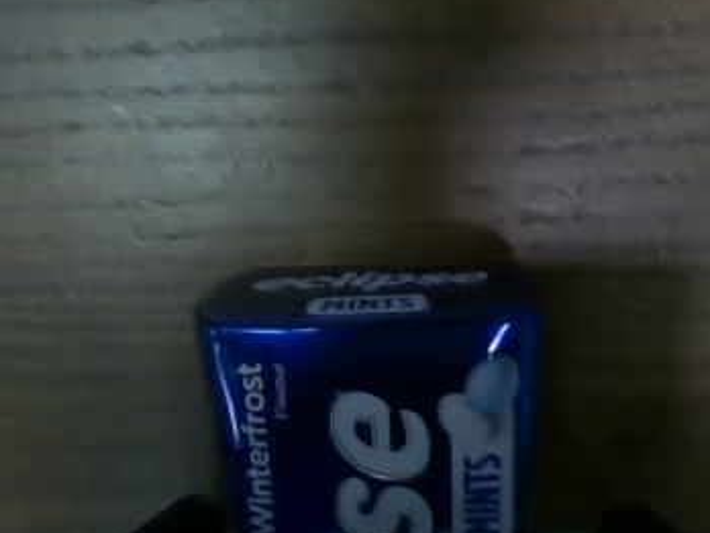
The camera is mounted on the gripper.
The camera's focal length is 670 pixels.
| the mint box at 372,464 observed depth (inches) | 2.9 |
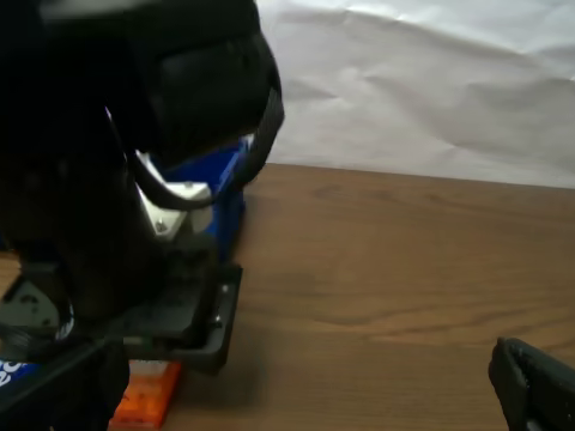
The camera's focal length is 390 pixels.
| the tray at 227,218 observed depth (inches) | 15.4 |
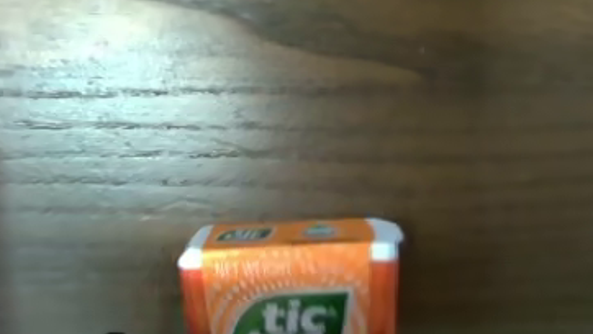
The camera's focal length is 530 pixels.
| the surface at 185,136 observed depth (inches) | 4.1 |
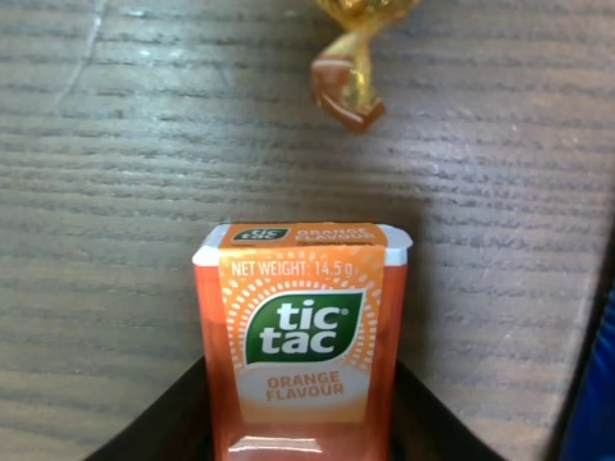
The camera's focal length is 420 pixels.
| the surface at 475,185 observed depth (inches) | 3.3 |
